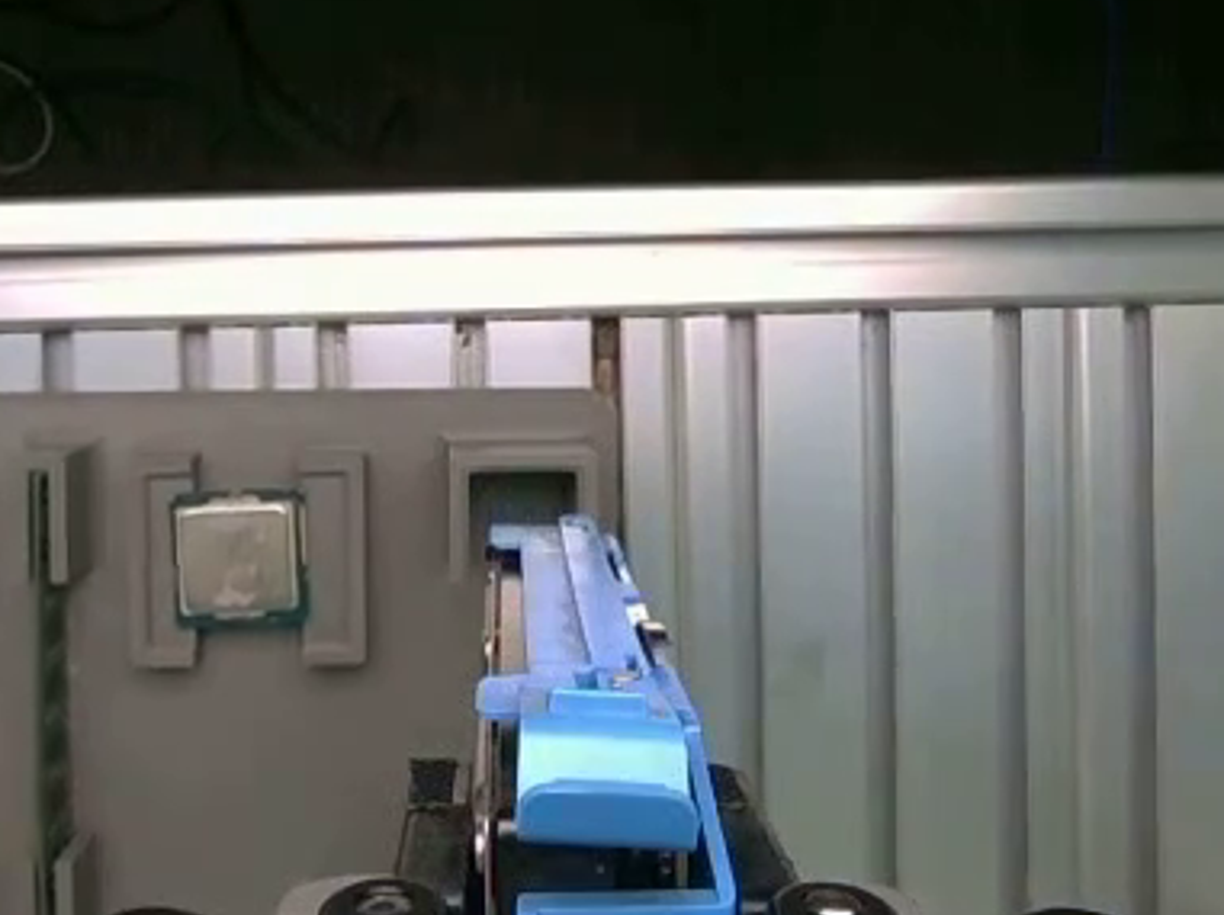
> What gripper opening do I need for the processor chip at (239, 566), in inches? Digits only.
1.4
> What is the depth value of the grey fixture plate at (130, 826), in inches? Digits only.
14.1
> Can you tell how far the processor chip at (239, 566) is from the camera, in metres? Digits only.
0.348
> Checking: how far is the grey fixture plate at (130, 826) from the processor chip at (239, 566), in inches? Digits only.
3.3
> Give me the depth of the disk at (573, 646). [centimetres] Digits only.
16.9
